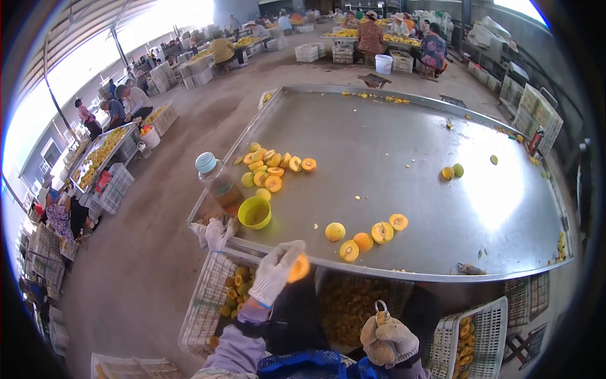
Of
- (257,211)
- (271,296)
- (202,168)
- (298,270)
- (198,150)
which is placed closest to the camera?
(271,296)

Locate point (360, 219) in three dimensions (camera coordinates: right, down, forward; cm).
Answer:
(21.2, 10.4, 62.0)

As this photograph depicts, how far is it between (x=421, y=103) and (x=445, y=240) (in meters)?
0.970

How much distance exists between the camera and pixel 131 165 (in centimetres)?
195.2

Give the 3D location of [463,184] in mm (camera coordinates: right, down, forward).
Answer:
(729, -15, 618)

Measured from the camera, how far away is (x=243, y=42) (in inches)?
129.48

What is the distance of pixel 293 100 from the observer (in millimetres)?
1168

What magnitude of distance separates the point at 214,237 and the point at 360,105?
1.015 metres

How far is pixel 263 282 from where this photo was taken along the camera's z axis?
0.330m

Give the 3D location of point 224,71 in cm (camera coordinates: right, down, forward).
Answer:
(-149.8, -238.7, 327.2)

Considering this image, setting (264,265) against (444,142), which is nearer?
(264,265)

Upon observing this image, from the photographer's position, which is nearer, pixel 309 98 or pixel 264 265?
pixel 264 265

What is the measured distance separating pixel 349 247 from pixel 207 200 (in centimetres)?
57.9

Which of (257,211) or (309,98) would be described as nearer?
(257,211)

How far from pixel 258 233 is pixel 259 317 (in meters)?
0.370

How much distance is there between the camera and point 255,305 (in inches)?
12.48

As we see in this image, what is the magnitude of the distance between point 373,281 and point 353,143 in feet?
2.197

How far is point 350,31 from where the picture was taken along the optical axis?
270.7 cm

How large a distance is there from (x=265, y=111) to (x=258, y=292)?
3.246 ft

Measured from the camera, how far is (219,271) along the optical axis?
80.1 centimetres

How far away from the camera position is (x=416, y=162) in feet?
2.377

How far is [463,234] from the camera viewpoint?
19.54 inches

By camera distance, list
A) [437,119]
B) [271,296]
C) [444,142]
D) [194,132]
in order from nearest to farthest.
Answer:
[271,296] < [444,142] < [437,119] < [194,132]
